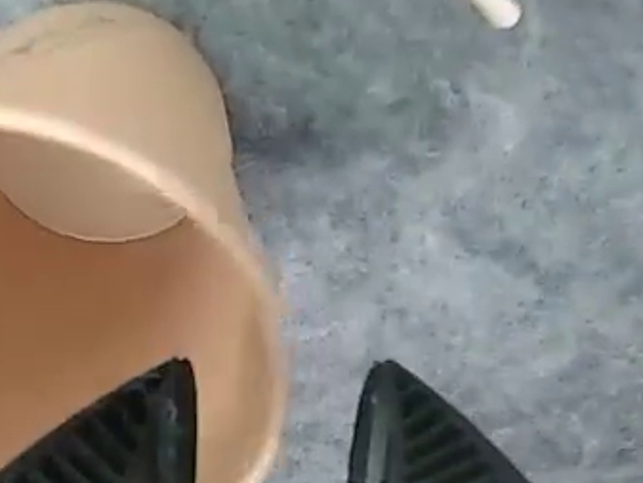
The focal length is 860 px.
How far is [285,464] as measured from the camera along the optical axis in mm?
237

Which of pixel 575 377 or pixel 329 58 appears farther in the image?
pixel 575 377

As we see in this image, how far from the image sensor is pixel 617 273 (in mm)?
211

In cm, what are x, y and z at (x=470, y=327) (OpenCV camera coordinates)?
(3.6, 2.1, 21.7)

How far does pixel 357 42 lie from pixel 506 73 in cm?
3.2

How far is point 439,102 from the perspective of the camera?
0.614 ft

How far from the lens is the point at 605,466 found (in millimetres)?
242

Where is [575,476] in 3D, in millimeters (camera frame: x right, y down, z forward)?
(69, 64, 244)

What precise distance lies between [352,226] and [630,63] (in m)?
0.067

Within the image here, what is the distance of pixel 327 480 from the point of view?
9.47 inches

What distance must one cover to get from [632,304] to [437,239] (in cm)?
5.1

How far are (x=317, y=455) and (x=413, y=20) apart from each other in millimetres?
119

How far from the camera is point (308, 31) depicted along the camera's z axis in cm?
17.8

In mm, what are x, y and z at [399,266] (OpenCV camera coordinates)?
(18, 6, 207)

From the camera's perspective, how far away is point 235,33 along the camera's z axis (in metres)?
0.177

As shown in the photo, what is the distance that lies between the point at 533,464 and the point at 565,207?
7.9cm

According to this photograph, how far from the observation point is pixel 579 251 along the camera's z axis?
0.208m

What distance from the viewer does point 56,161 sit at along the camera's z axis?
18.8 cm

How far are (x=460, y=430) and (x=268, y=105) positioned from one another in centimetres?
9.3
